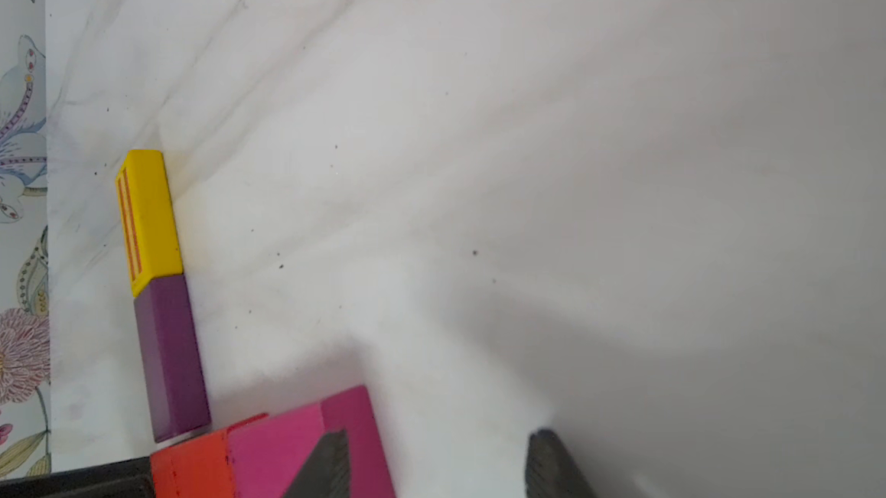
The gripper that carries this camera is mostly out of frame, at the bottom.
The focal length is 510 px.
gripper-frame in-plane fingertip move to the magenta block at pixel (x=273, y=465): Left 4.3 cm; down 3.7 cm.
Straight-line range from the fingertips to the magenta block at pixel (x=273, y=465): 6.3 cm.
